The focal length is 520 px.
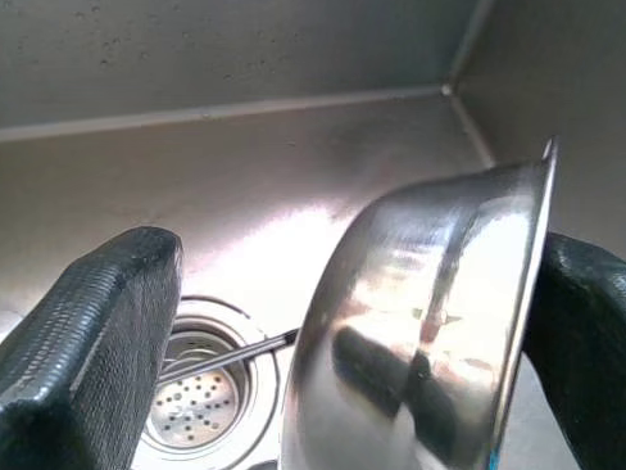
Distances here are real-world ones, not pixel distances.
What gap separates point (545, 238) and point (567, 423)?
28 millimetres

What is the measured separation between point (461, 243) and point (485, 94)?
34.9cm

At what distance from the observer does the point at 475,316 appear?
0.071 m

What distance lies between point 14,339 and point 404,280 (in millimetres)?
56

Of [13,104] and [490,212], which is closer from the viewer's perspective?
[490,212]

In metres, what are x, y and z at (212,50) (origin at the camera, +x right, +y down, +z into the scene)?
(-0.069, -0.125, 0.340)

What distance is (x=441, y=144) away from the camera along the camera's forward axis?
413 millimetres

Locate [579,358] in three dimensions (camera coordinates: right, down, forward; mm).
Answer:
(38, 18, 74)

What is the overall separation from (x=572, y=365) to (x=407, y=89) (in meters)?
0.378

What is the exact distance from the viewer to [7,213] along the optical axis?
0.336 metres

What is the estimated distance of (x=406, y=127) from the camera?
16.41 inches

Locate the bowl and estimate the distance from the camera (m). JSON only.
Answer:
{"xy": [407, 346], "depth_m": 0.076}

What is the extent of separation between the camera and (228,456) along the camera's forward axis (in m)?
0.292

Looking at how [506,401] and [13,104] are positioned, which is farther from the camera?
[13,104]

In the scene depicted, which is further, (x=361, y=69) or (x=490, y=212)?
(x=361, y=69)

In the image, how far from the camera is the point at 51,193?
13.65 inches

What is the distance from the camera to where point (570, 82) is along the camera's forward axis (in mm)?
312

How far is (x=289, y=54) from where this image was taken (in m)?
0.360
